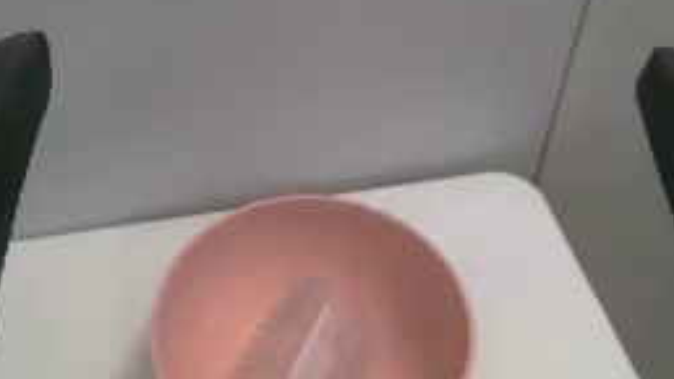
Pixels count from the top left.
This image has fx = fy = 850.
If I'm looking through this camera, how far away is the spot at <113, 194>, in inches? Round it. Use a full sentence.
The spot at <113, 194> appears at a camera distance of 20 inches.
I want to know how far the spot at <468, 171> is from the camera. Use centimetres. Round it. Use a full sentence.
The spot at <468, 171> is at a depth of 57 centimetres.
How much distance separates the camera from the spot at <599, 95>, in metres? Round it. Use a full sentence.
The z-distance from the camera to the spot at <599, 95> is 0.55 metres.
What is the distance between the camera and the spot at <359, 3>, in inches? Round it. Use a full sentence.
The z-distance from the camera to the spot at <359, 3> is 17 inches.
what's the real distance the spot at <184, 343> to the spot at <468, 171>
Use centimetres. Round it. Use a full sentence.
The direct distance between the spot at <184, 343> and the spot at <468, 171> works out to 24 centimetres.
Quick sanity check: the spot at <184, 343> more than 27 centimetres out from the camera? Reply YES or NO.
YES
